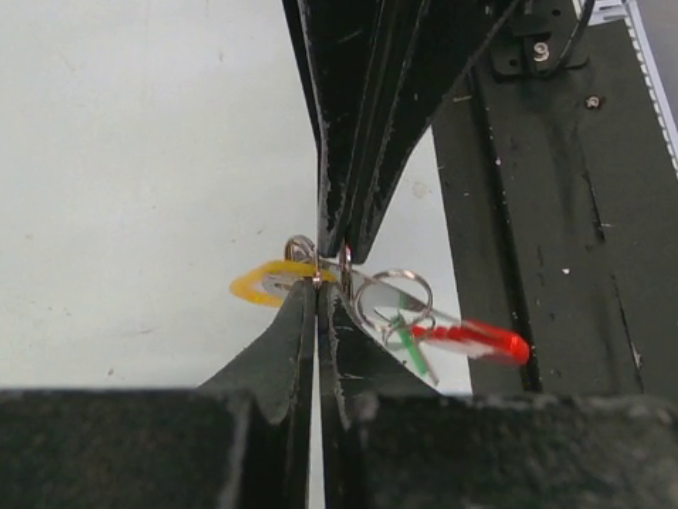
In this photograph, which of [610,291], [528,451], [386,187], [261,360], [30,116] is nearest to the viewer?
[528,451]

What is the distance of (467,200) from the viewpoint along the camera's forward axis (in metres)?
0.404

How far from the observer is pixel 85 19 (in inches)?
19.13

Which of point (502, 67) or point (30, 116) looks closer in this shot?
point (502, 67)

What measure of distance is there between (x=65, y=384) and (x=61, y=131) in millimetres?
211

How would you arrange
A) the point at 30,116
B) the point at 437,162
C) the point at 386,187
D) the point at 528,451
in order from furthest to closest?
the point at 30,116, the point at 437,162, the point at 386,187, the point at 528,451

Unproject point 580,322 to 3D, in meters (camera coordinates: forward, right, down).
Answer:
(0.366, 0.157, 0.044)

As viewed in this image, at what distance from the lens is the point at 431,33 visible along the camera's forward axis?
0.335 ft

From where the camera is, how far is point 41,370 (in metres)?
0.395

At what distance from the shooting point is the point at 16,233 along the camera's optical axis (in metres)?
0.431

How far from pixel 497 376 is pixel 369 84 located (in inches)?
11.55

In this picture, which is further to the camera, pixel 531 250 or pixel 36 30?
pixel 36 30

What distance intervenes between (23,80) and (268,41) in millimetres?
223

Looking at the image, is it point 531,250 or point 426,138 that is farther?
point 426,138

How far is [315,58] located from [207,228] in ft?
1.050

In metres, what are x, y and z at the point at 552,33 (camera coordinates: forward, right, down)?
(0.423, 0.165, -0.171)

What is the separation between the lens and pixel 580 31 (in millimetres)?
419

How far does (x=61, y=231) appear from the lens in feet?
1.402

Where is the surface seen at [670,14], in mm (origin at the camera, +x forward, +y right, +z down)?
(425, 257, -186)

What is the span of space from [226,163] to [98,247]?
4.61 inches

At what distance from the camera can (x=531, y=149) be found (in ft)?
1.329

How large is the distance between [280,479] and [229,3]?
0.495m

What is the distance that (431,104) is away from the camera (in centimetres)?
11.4
